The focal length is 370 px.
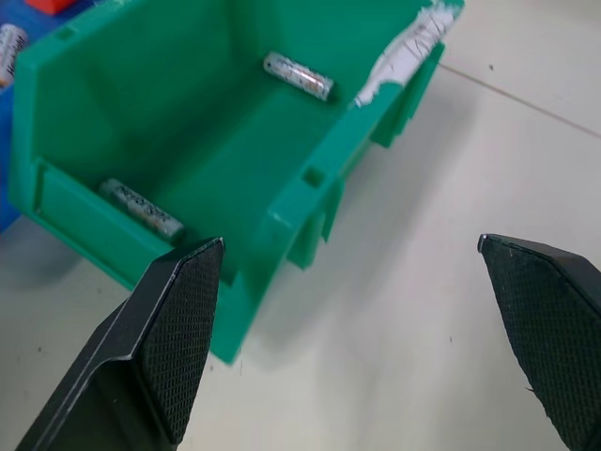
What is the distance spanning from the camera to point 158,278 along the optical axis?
0.232 feet

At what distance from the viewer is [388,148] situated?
0.774 feet

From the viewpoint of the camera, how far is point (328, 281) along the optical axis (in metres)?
0.190

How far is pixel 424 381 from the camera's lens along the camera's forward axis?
0.561 ft

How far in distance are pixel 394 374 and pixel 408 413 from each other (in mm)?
17

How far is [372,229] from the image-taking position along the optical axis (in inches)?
8.21

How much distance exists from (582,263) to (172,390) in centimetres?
8.2

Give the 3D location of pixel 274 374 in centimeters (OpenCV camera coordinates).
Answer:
(-0.9, 6.7, 16.5)

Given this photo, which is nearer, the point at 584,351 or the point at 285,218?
the point at 584,351

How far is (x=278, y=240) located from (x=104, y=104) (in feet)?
0.404

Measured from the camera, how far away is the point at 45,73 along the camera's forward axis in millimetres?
144

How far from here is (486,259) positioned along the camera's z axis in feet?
0.322

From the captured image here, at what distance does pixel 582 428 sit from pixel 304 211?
0.266 feet

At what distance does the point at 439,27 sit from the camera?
17.7 centimetres

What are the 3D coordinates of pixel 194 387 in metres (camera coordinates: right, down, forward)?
(-0.020, 0.033, 0.075)

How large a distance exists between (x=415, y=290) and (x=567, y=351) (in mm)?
126

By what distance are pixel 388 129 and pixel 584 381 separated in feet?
0.610

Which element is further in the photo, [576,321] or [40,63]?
[40,63]

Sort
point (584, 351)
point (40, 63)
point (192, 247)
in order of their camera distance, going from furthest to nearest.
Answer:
point (40, 63) > point (192, 247) > point (584, 351)

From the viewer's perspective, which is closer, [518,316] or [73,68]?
[518,316]

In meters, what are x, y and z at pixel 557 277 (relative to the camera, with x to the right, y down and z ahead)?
(0.051, 0.010, 0.071)

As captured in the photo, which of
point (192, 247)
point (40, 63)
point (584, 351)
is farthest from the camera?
point (40, 63)

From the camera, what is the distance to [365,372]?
0.171 m
